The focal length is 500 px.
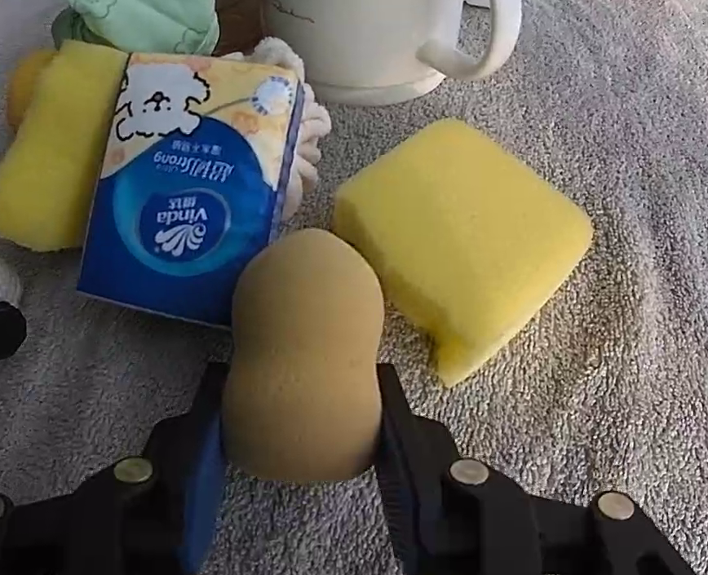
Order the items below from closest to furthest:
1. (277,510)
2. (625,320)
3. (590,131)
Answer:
(277,510), (625,320), (590,131)

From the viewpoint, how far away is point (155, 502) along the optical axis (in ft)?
0.244

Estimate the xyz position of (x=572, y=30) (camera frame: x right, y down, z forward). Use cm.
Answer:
(13.3, -14.7, 24.7)

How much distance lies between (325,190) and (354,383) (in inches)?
3.86

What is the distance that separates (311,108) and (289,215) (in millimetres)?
37

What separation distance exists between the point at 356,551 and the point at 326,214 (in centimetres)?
10.9

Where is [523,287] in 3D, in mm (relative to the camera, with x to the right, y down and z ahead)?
(45, 0, 128)

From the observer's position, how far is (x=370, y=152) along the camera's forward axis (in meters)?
0.188

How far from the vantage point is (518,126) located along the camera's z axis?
0.196m

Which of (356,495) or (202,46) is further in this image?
(202,46)

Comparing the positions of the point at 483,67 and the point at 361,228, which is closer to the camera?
the point at 361,228

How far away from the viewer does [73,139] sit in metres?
0.123

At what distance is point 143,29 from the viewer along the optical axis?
0.131 m

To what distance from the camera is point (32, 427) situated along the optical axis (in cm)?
12.7

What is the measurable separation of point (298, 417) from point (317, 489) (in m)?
0.042

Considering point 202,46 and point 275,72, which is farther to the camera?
point 202,46

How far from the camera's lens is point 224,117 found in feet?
0.403

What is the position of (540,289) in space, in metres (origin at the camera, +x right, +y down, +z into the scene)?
(0.050, 0.001, 0.128)

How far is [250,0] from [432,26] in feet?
0.286

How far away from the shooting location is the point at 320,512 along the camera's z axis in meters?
0.120

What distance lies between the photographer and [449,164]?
0.147 metres

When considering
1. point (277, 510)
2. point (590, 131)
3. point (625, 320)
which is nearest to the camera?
point (277, 510)

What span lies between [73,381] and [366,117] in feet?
0.488
